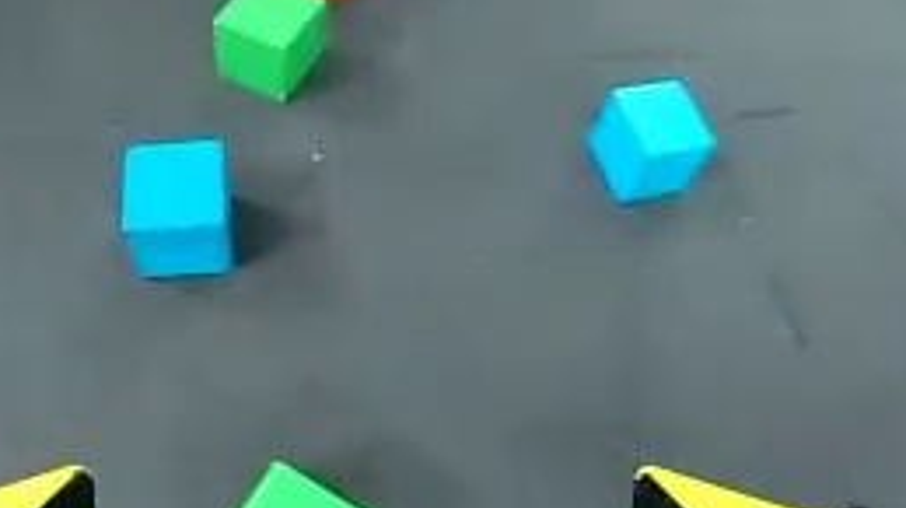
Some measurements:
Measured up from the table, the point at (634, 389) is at 0.0 inches.
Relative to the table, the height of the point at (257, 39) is 1.0 inches.
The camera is 8.2 inches above the table.
